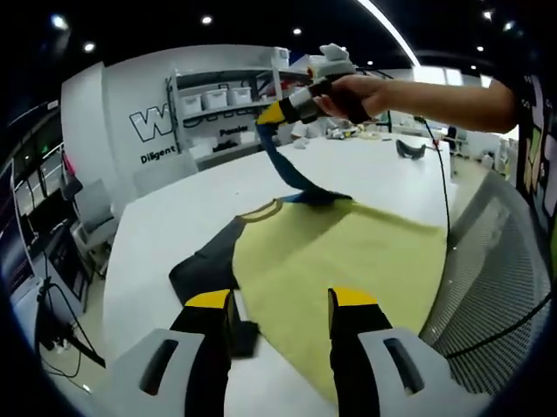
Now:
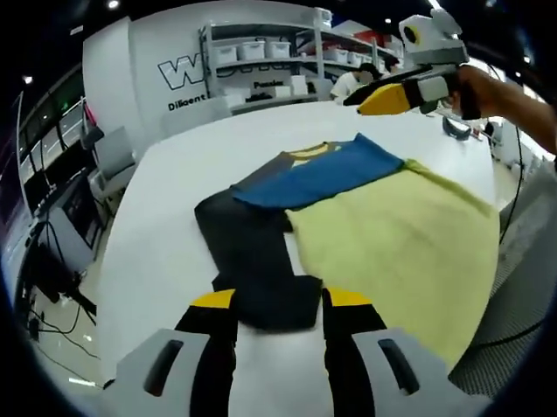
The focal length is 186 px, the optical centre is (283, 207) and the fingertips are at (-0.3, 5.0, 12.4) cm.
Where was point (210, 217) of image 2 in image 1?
[183, 283]
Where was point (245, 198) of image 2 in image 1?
[207, 264]
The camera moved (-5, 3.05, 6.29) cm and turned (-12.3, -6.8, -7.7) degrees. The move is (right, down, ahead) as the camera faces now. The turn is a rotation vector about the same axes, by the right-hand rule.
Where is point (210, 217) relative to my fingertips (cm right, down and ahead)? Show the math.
In image 1: (183, 283)
Lens distortion: too large to triangulate
Estimated depth ~ 22.4 cm
Right of the camera ~ -9.3 cm
Down from the camera ~ 1.2 cm
Offset = (right, down, depth) - fingertips = (-9.3, 1.2, 22.4) - (-0.3, 5.0, 12.4) = (-9.0, -3.8, 10.0) cm
Between the fingers? no
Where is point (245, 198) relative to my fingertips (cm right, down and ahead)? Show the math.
In image 1: (207, 264)
Lens distortion: too large to triangulate
Estimated depth ~ 25.9 cm
Right of the camera ~ -5.4 cm
Down from the camera ~ -1.4 cm
Offset = (right, down, depth) - fingertips = (-5.4, -1.4, 25.9) - (-0.3, 5.0, 12.4) = (-5.1, -6.4, 13.5) cm
Between the fingers? no
